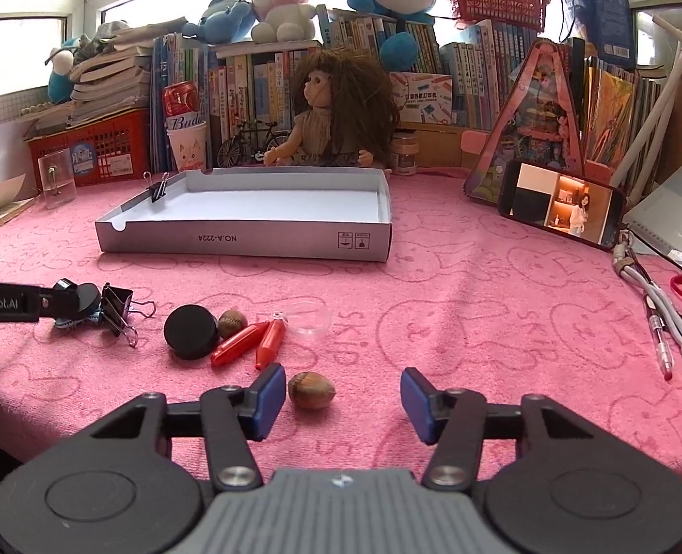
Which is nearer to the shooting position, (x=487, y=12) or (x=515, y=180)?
(x=515, y=180)

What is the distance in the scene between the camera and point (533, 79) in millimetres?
366

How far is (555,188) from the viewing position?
0.388 m

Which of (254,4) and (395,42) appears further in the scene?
(254,4)

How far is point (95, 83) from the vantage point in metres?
0.554

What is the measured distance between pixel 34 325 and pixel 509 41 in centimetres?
82.6

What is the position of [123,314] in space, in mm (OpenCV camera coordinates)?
(-143, 24, 206)

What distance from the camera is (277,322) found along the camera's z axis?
21.7 cm

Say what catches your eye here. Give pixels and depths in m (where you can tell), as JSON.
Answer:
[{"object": "phone", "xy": [562, 207], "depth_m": 0.384}, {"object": "shallow grey cardboard tray", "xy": [242, 243], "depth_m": 0.308}, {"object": "pen", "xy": [661, 338]}, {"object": "clear lid", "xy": [309, 318]}, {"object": "brown nut", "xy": [312, 390], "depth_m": 0.165}, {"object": "small binder clip", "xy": [158, 190], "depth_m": 0.424}]

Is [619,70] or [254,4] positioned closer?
[619,70]

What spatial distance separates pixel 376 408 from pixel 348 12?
710 mm

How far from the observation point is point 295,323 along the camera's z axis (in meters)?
0.234

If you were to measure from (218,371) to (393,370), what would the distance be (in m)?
0.099

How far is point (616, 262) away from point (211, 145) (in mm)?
712

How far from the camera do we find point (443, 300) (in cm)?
25.7

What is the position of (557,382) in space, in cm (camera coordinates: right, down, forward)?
(12.8, 6.2, 17.9)

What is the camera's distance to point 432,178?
0.595 m

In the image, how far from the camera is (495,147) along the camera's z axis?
438 millimetres
